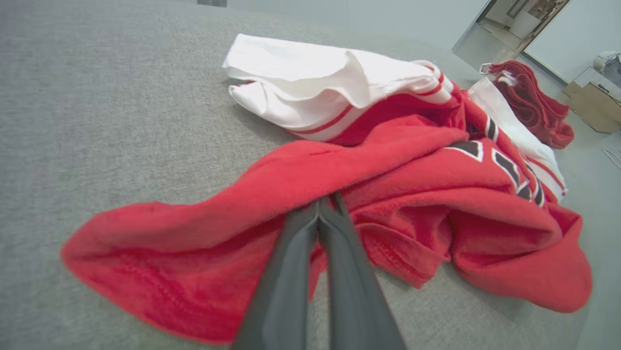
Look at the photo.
The z-distance from the camera to the point at column 378, row 200 is 0.109 m.
The estimated depth of the point at column 348, row 30 from the camera is 0.356 m.
The picture puts the point at column 362, row 96 at a depth of 0.117 m.
The point at column 339, row 111 and the point at column 322, row 65 sit about 0.029 m from each other.
From where the picture was taken, the point at column 185, row 24 is about 0.213 m away.
A string stretched from the point at column 143, row 91 to the point at column 348, row 30 would measure 0.310 m.
From the viewpoint of this photo, the point at column 322, row 65 is 0.139 m away.
